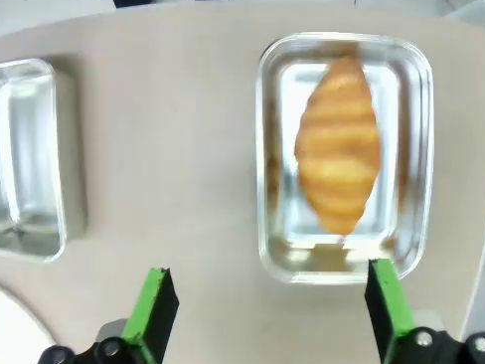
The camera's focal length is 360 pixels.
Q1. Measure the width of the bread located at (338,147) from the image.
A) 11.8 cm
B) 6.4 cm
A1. B

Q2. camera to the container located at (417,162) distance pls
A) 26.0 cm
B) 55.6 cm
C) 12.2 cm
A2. A

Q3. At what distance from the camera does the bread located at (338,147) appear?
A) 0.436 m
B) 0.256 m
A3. B

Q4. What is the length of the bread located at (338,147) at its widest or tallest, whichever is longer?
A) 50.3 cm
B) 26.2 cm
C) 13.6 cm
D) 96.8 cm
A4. C

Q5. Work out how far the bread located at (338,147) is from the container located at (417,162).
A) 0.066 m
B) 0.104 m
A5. A

